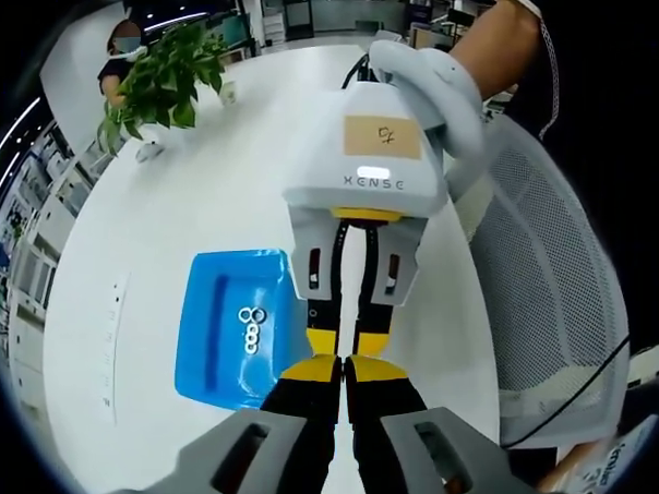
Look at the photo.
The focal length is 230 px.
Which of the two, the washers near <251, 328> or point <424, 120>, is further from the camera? the washers near <251, 328>
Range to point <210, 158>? I'd say 442 mm.
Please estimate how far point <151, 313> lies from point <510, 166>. Close to 577 mm.
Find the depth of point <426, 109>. Approximately 69 mm.
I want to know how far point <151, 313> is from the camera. Close to 265 mm.
